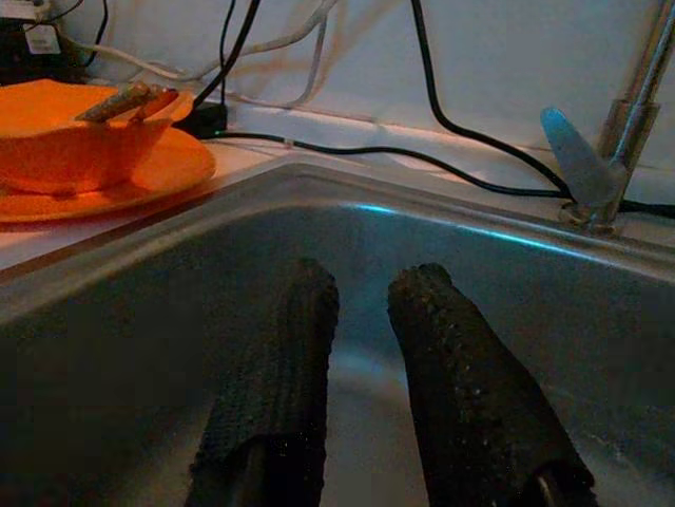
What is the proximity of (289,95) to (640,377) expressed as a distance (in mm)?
402

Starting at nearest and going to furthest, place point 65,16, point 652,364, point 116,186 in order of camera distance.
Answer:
point 652,364 → point 116,186 → point 65,16

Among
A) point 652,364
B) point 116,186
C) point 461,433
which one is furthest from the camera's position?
point 116,186

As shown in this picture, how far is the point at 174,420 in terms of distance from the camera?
0.298 metres

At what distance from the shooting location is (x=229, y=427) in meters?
0.059

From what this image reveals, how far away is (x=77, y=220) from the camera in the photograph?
0.904ft

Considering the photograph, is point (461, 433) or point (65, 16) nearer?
point (461, 433)

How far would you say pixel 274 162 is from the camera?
42.0 centimetres

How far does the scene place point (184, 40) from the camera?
492 millimetres

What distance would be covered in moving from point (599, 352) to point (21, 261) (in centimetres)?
36.9

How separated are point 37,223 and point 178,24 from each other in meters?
0.325

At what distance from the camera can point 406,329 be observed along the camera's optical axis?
3.47 inches

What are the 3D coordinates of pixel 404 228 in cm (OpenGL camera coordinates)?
(5.5, 1.4, -33.4)

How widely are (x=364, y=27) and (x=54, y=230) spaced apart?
1.006 feet

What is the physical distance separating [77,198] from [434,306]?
30.8 cm

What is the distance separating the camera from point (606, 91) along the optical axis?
31.5 cm

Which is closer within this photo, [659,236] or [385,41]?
[659,236]

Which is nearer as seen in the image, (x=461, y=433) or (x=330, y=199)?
(x=461, y=433)

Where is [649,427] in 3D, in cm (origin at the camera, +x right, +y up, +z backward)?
(22.0, -12.7, -29.0)

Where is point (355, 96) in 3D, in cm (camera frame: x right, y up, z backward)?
(2.1, 15.0, -42.2)

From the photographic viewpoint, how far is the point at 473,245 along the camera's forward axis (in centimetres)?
31.5

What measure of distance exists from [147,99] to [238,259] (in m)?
0.132

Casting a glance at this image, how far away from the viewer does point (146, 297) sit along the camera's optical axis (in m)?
0.256
